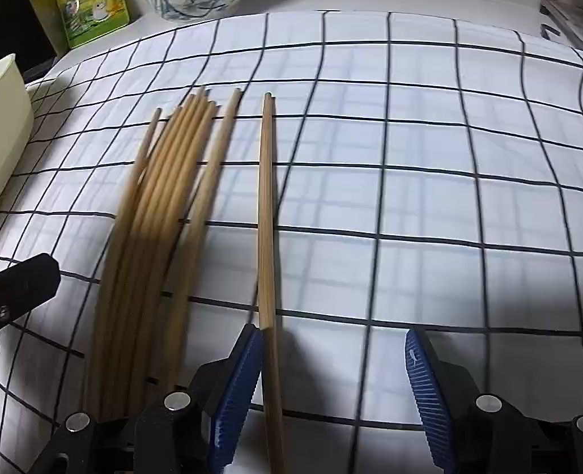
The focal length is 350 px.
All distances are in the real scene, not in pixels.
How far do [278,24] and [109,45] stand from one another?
0.285 metres

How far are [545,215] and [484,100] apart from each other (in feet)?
0.297

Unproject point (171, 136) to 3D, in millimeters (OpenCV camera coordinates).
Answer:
(-77, -63, 205)

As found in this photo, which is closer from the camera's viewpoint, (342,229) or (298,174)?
(342,229)

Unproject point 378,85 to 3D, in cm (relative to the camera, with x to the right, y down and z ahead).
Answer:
(5.4, -9.8, 20.5)

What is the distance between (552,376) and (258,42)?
28.1cm

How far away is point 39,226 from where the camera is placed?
196 millimetres

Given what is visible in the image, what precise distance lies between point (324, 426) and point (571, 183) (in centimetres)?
17.2

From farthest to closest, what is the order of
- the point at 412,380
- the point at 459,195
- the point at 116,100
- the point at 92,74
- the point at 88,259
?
the point at 92,74 > the point at 116,100 > the point at 88,259 > the point at 459,195 > the point at 412,380

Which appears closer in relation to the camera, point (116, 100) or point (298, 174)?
point (298, 174)

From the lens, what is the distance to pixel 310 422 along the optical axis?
0.113 meters

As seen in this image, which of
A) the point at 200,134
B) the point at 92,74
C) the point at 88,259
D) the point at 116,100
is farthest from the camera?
the point at 92,74

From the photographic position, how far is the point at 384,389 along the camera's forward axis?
0.375ft

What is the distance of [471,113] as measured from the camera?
0.587 feet

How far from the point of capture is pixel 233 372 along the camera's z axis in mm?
91

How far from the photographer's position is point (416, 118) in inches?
7.21

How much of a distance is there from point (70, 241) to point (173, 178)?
77 millimetres

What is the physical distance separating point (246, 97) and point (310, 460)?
0.680ft

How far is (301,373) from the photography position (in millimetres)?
123

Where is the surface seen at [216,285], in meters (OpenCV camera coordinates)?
(-0.033, 0.021, 0.149)

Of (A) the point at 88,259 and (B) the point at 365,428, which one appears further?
(A) the point at 88,259

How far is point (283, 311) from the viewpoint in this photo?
138 mm

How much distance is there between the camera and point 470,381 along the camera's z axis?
80 mm
